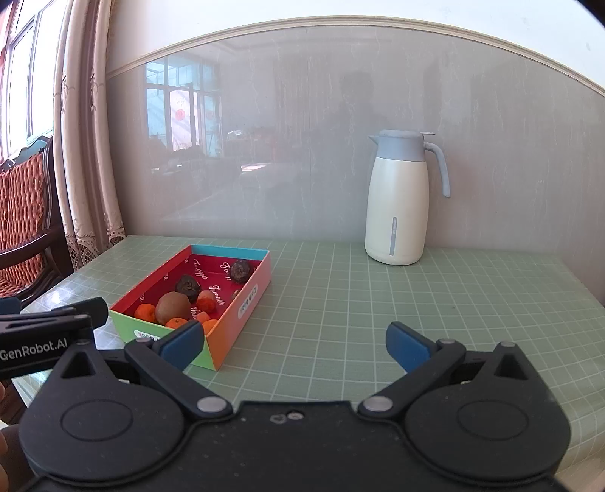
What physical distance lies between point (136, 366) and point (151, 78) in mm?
828

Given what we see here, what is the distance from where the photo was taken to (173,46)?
0.545 m

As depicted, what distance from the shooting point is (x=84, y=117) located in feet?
1.869

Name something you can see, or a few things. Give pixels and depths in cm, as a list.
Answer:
- kiwi [173,307]: 35.3 cm
- box [235,314]: 34.9 cm

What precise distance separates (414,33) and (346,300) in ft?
1.962

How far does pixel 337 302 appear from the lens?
17.14 inches

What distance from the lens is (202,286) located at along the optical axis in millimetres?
480

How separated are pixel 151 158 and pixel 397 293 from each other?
71.9 centimetres

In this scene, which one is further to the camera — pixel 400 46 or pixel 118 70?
pixel 118 70

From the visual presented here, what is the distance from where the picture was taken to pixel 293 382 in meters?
0.292

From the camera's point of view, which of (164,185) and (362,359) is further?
(164,185)

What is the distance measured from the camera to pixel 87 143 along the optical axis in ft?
1.990

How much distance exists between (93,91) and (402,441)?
0.935 meters

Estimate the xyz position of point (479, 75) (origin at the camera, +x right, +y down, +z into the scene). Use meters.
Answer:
(0.418, -0.416, 0.440)

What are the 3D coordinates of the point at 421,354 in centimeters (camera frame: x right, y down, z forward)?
(4.7, 3.7, 9.5)

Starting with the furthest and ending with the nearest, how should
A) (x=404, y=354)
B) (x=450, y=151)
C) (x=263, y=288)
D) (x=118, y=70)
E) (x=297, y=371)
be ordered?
(x=118, y=70) > (x=450, y=151) > (x=263, y=288) > (x=297, y=371) > (x=404, y=354)

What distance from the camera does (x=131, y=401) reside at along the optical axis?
50 mm

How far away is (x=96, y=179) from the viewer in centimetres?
66.9
